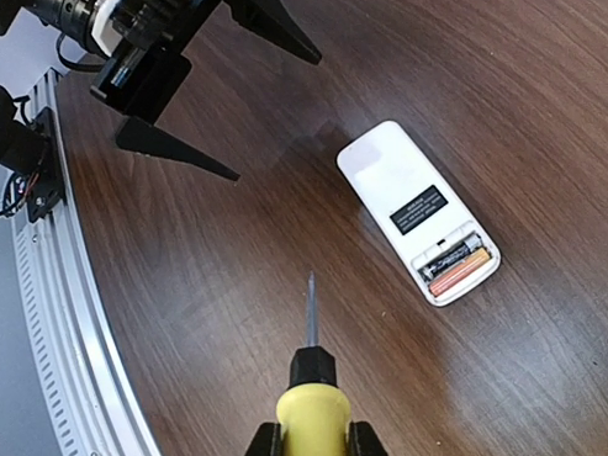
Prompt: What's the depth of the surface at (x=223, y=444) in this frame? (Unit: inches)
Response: 11.1 in from the camera.

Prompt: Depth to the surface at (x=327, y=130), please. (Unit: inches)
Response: Estimated at 13.2 in.

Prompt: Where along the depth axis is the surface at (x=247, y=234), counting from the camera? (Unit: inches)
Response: Approximately 13.0 in.

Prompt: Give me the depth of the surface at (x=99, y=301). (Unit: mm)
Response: The depth is 374 mm.

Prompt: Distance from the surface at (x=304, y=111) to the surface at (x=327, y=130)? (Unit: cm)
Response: Straight line: 3.2 cm.

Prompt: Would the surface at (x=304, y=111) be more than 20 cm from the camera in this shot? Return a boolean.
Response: True

